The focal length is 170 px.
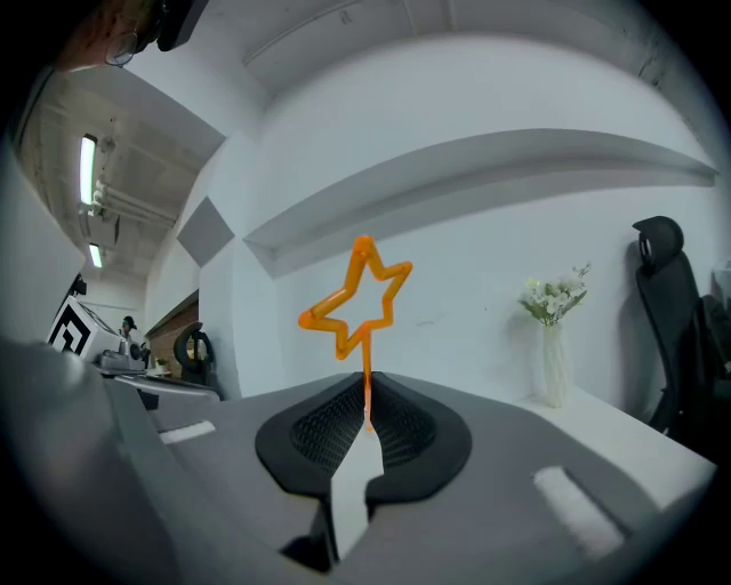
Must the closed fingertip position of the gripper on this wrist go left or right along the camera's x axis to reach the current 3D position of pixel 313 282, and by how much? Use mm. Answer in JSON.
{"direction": "left", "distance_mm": 196}

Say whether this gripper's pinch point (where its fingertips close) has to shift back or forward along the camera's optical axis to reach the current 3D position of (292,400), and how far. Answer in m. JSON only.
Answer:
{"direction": "back", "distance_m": 0.044}

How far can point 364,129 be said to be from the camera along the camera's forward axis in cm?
46.3

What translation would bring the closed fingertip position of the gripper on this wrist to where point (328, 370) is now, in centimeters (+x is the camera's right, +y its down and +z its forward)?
(-12.9, 23.0, 45.5)

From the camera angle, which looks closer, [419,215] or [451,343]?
[451,343]

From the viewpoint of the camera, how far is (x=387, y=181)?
0.487m

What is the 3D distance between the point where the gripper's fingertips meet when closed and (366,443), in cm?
42.8

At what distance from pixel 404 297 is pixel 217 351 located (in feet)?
2.394

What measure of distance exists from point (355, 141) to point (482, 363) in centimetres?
78.5

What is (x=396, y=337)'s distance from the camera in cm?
50.0

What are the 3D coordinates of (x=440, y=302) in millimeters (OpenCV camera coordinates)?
(209, 36, 472)

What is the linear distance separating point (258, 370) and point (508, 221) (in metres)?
0.979

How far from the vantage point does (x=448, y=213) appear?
1.619ft

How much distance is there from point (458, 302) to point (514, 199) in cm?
39.6

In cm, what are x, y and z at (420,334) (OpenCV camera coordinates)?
(15.4, 12.9, 47.8)

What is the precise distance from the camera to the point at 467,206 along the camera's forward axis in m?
0.474

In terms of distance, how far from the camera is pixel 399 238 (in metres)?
0.540

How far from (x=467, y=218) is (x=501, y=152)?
25.9cm

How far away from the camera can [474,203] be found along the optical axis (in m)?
0.466

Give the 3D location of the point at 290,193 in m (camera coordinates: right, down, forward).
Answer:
(-0.267, -0.334, 0.527)

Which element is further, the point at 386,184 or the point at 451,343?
the point at 386,184

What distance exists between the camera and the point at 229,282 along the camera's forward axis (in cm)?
54.7

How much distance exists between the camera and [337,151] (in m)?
0.485

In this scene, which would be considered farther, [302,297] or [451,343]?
[302,297]

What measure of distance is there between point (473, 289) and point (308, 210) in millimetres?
583
